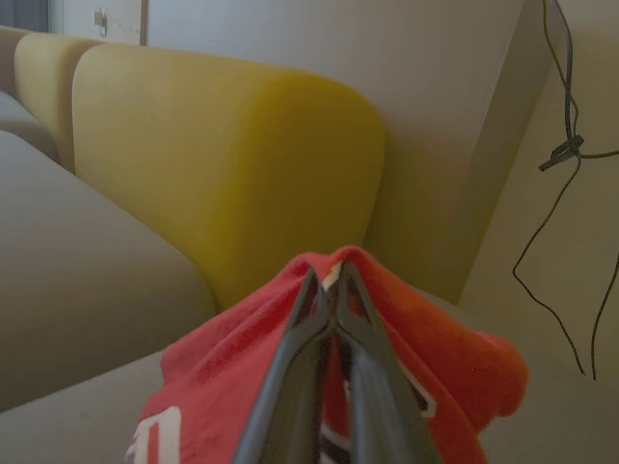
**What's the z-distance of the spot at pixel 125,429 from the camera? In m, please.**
approx. 0.263 m

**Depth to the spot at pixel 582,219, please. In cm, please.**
approx. 68.7 cm

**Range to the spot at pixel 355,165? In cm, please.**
approx. 67.3 cm

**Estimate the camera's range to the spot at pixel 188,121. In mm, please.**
approx. 691 mm

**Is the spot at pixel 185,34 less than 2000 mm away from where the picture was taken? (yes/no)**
yes

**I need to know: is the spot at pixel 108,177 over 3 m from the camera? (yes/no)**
no

